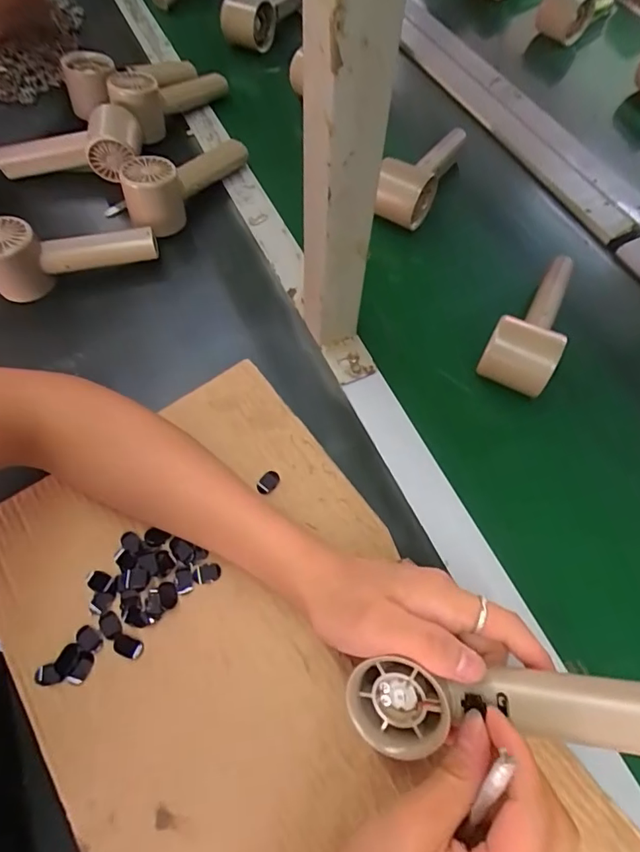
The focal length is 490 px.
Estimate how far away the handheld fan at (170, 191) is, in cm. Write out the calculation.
Edge pixels: (120, 184), (247, 160)
Actual size: about 14.9 cm
Size in pixels = sqrt((247 - 120)^2 + (184 - 160)^2) = 129 px
Distance from the camera = focal length * actual size / size in pixels = 490 * 14.9 / 129 = 56.6 cm
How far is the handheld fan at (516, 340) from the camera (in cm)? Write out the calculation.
Edge pixels: (568, 256), (507, 388)
Actual size: about 13.4 cm
Size in pixels = sqrt((568 - 507)^2 + (388 - 256)^2) = 145 px
Distance from the camera = focal length * actual size / size in pixels = 490 * 13.4 / 145 = 45.3 cm
